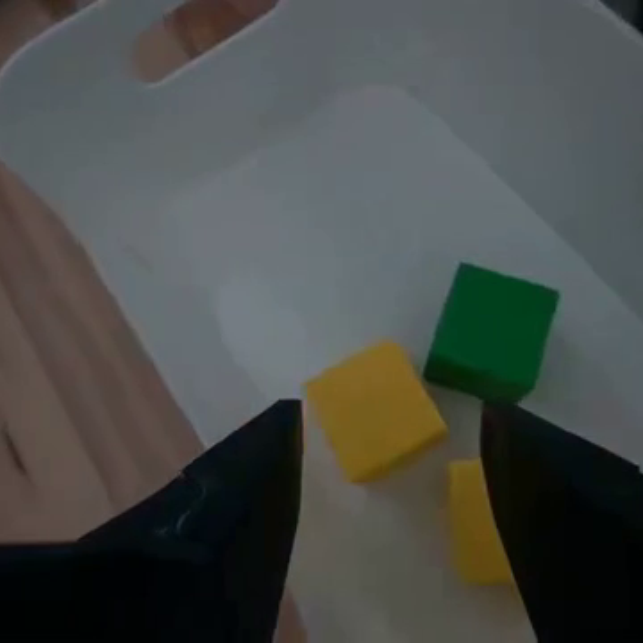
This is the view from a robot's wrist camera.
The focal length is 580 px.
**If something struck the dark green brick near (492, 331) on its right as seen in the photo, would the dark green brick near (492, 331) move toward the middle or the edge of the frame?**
The middle.

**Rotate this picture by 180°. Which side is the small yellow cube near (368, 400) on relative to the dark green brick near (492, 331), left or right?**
Right.

